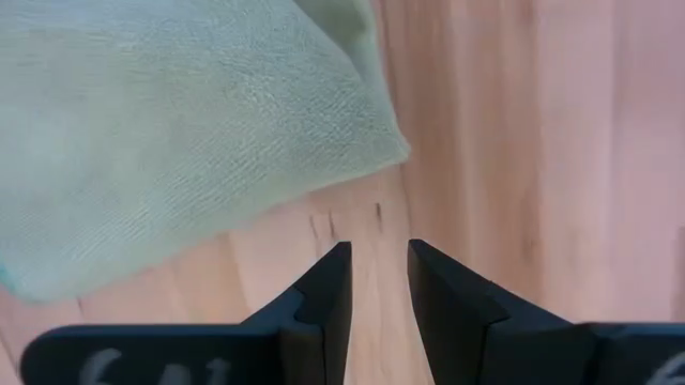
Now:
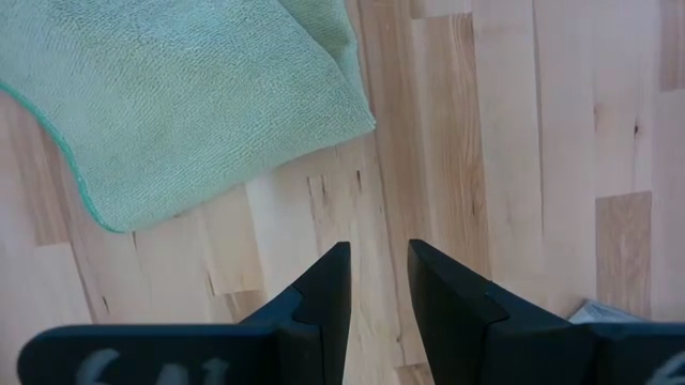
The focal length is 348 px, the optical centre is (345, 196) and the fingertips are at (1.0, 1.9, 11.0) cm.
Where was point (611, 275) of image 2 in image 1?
out of view
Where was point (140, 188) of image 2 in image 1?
[74, 248]
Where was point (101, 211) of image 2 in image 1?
[16, 275]
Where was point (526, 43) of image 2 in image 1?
[601, 24]
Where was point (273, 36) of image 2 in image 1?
[256, 23]
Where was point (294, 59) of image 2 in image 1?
[290, 58]
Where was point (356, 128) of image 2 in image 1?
[382, 158]
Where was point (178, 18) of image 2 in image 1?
out of view
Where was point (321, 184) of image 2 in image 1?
[329, 224]
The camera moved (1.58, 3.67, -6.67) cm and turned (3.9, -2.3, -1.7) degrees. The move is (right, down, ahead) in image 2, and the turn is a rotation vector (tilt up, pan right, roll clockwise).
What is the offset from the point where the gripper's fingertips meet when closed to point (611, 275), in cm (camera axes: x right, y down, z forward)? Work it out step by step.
Match in image 1: out of view, so can't triangulate
Depth by eye ≈ 27.7 cm
Right of the camera ≈ 21.5 cm
Down from the camera ≈ 6.4 cm
From the fingertips = (right, down, depth) − fingertips = (21.5, 6.4, 27.7) − (1.0, 1.9, 11.0) = (20.5, 4.5, 16.7) cm
Between the fingers? no
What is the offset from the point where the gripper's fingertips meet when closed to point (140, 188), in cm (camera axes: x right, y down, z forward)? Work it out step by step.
Match in image 1: (74, 248)
Lens distortion: small
With the camera's turn undone = (74, 248) rotated by (-3.9, 2.3, 1.7) degrees = (91, 263)
Shift in y = 263 − 188 = 75 px
Pixels from centre = 263 − 196 = 67 px
Depth = (focal length × move down − pixels from centre × move ahead) ÷ shift = (348 × 3.67 − 67 × (-6.67)) ÷ 75 = (1277.16 − (-446.89)) ÷ 75 = 1724.05 ÷ 75 = 23.0 cm
Right of the camera ≈ -13.7 cm
Down from the camera ≈ -0.5 cm
From the fingertips = (right, down, depth) − fingertips = (-13.7, -0.5, 23.0) − (1.0, 1.9, 11.0) = (-14.7, -2.4, 12.0) cm
Between the fingers? no
